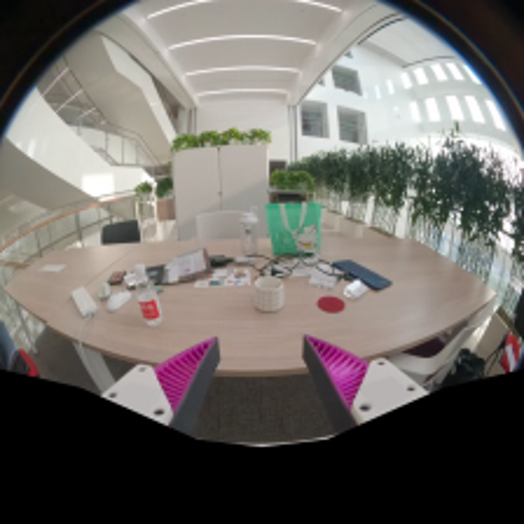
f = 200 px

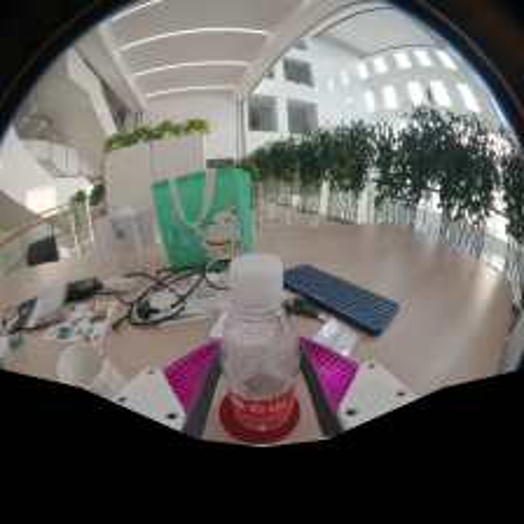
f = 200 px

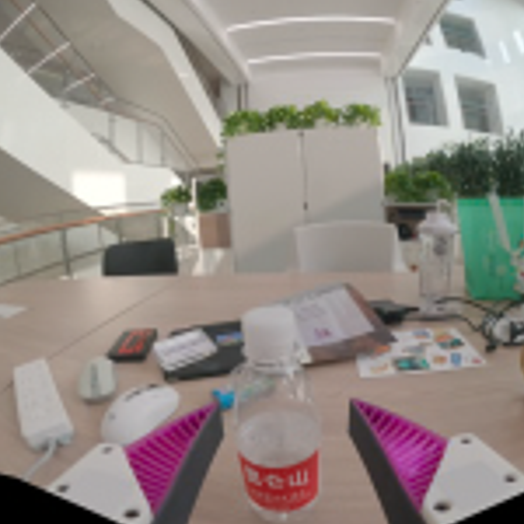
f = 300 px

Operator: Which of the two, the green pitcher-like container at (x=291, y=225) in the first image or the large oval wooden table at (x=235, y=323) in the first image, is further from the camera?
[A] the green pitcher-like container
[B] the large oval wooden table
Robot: A
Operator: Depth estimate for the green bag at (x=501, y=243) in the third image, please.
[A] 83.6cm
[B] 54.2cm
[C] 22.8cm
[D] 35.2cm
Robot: B
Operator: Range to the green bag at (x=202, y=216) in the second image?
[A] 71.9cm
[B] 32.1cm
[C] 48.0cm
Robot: C
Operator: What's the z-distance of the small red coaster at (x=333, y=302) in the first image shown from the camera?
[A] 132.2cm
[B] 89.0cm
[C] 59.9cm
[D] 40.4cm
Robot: C
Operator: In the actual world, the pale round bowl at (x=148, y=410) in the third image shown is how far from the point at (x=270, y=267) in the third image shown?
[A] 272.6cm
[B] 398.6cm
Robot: A
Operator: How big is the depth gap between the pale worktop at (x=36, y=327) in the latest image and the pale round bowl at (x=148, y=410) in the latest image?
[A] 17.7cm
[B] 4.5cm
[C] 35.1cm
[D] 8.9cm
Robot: C
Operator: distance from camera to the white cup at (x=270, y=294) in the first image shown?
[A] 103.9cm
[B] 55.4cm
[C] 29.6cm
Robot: B
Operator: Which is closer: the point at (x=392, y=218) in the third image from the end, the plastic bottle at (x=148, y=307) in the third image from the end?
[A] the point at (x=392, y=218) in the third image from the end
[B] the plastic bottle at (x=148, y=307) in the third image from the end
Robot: B
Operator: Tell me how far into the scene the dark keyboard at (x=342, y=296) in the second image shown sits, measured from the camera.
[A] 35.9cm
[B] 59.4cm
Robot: A
